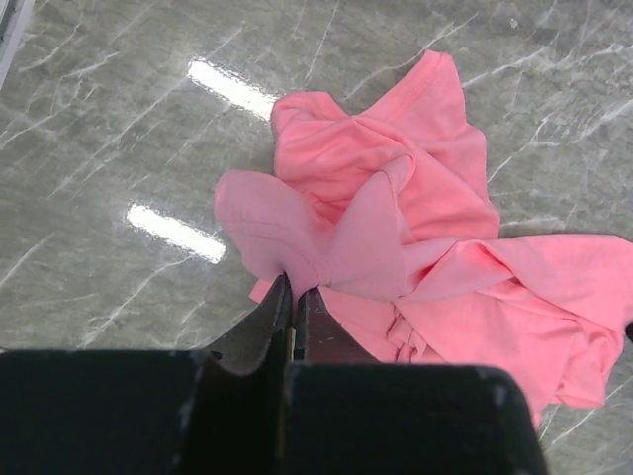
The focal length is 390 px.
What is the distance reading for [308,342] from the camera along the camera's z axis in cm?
8.5

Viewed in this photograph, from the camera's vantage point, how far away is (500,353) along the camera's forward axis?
35.9 centimetres

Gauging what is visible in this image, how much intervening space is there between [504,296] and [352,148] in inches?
7.64

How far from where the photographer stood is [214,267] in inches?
12.80

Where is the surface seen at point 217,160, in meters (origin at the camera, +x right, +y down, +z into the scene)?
(-0.078, -0.063, 0.307)

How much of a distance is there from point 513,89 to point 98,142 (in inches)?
13.51

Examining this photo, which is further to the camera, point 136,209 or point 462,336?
point 462,336

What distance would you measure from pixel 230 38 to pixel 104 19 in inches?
3.53

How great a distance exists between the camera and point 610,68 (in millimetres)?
340

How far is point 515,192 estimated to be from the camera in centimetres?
35.1

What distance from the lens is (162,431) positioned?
3.0 centimetres

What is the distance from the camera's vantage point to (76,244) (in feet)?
1.001

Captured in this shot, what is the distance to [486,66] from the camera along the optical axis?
323 millimetres

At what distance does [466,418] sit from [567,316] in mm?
412

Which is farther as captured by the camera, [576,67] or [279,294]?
[576,67]

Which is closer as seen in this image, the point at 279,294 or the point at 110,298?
the point at 279,294

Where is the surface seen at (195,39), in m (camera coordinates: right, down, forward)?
(-0.090, -0.150, 0.287)
